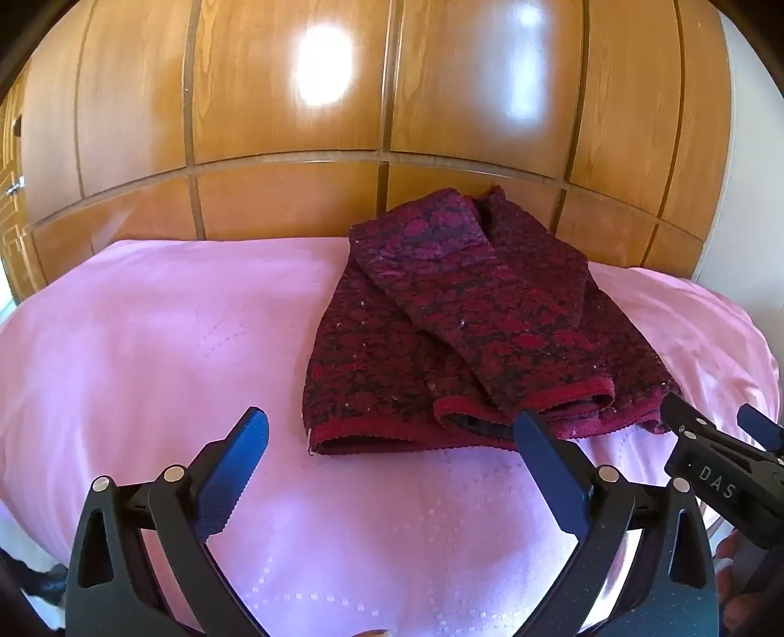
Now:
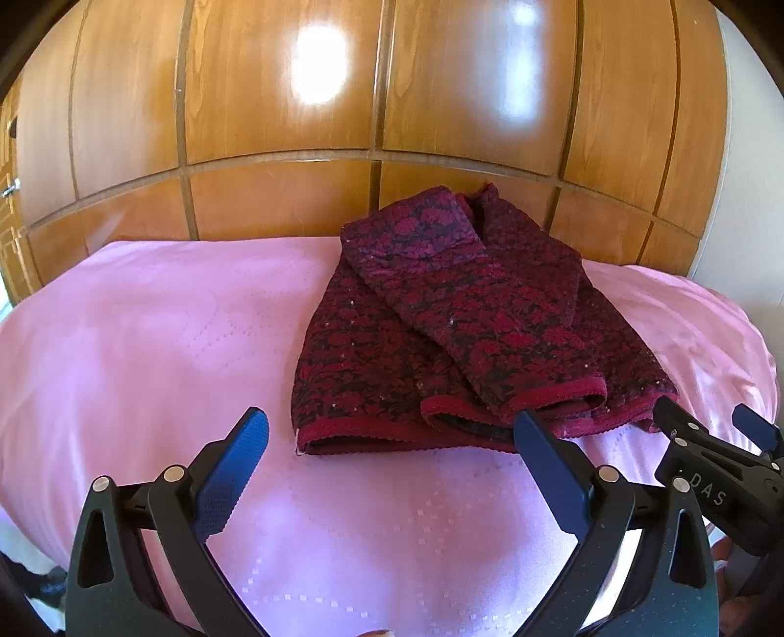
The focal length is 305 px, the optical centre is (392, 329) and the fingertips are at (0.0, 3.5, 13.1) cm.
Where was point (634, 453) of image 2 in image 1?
[640, 453]
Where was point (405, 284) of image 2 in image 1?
[415, 286]
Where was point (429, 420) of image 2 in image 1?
[441, 420]
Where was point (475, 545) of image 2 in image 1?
[484, 544]
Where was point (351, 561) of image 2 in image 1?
[361, 560]
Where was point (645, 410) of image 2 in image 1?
[650, 411]
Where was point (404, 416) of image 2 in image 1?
[415, 416]
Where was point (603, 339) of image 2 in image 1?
[609, 341]
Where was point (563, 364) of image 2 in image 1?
[573, 365]
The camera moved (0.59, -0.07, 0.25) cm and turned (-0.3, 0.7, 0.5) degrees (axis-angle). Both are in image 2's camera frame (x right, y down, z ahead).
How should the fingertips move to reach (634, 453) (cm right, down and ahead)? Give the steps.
Same point in image 1: (640, 453)
Lens distortion: too large to triangulate
Depth by eye ≈ 18.8 cm
Right of the camera ≈ 21.3 cm
Down from the camera ≈ 10.9 cm
Offset = (right, down, depth) - fingertips = (21.3, 10.9, 18.8) - (0.0, 3.5, 13.1) = (21.3, 7.4, 5.7) cm
Between the fingers? no
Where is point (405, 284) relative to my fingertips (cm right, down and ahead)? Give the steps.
Same point in image 1: (415, 286)
Lens distortion: small
Corrected for the turn = (415, 286) rotated by (0.3, -0.7, -0.5) degrees = (411, 284)
Shift in x = 411 - 405 = 6 px, too small to triangulate
Depth by eye ≈ 31.4 cm
Right of the camera = (x - centre x) * depth / focal length = (405 - 392) * 31.4 / 305 = 1.3 cm
Down from the camera = (y - centre y) * depth / focal length = (284 - 329) * 31.4 / 305 = -4.6 cm
Offset = (right, down, depth) - fingertips = (1.3, -4.6, 31.4) - (0.0, 3.5, 13.1) = (1.3, -8.1, 18.3) cm
Between the fingers? no
